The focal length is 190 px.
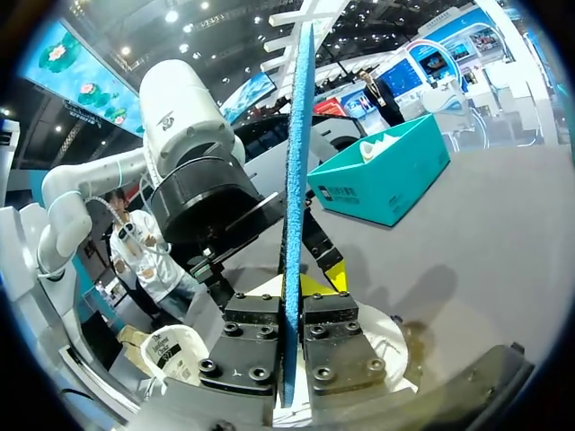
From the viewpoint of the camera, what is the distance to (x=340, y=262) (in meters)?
0.151

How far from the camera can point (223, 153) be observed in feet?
0.506

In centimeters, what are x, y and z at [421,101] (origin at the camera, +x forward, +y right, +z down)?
(395.1, 378.8, -308.7)

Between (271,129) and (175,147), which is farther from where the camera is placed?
(271,129)

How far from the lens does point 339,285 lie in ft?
0.483

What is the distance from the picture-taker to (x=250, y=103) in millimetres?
5355

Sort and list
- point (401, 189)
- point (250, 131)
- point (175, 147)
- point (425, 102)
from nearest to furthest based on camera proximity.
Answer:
point (175, 147) → point (401, 189) → point (250, 131) → point (425, 102)

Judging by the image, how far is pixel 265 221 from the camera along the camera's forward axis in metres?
0.159

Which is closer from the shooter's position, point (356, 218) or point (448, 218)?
point (448, 218)

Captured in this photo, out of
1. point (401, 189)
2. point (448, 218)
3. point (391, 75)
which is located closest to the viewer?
point (448, 218)

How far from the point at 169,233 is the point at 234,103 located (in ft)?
20.823

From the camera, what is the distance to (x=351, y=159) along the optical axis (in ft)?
2.290

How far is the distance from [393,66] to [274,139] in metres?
5.131

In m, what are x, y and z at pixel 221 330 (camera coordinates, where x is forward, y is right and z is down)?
(0.339, -0.156, 0.276)

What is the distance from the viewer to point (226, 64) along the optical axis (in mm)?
4511

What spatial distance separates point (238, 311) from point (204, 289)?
723 millimetres

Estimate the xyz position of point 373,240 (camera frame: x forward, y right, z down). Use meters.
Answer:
(0.349, 0.161, 0.066)

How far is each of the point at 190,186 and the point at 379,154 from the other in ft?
1.052

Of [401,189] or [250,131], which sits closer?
[401,189]

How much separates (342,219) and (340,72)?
7.474 m

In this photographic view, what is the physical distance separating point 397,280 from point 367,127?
6.199m

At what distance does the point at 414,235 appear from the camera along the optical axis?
27.8 cm

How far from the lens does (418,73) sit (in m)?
3.675
